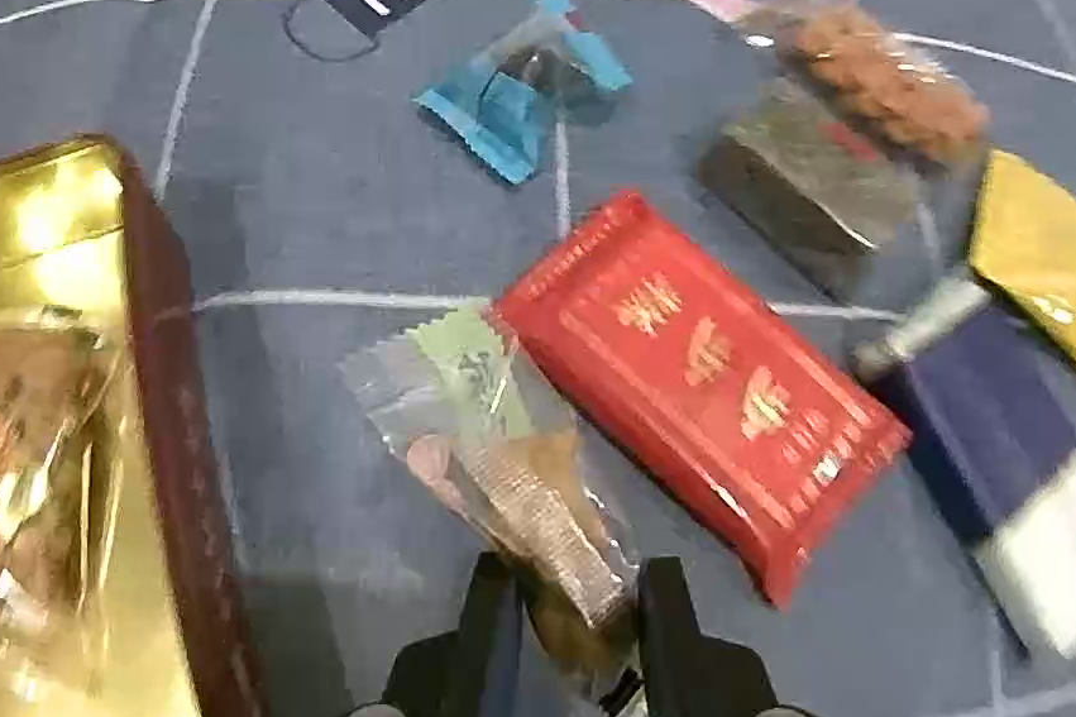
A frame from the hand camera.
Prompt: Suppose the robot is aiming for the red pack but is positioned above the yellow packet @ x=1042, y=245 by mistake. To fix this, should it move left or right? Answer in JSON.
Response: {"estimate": "left"}

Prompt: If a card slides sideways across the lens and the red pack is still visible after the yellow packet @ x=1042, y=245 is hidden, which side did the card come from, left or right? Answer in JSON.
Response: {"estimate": "right"}

